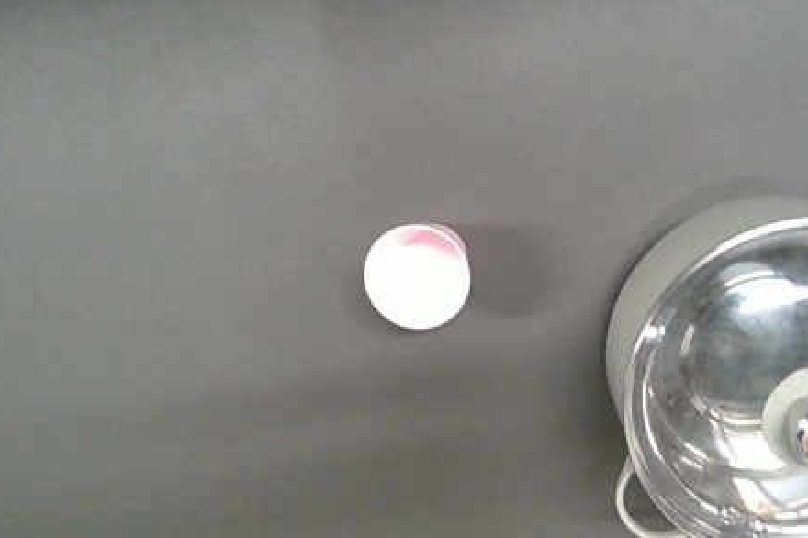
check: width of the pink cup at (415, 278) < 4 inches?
yes
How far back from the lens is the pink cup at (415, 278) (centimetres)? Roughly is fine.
52 centimetres
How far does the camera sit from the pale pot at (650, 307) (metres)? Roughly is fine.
0.47 metres
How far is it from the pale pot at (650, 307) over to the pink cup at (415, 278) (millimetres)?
170 millimetres
